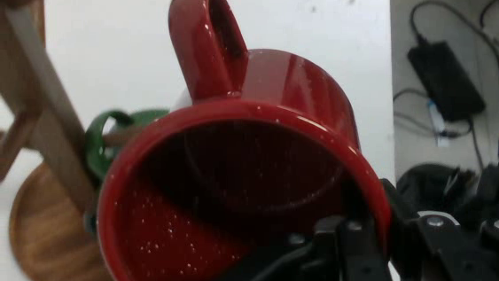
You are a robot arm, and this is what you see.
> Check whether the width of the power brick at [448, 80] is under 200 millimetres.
Yes
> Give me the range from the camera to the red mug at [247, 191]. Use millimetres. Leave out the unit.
233
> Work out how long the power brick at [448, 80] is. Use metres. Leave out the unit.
0.196
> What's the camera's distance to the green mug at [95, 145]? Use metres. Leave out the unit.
0.320
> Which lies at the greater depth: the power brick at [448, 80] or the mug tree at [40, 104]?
power brick
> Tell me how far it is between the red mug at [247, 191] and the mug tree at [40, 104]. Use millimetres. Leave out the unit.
117
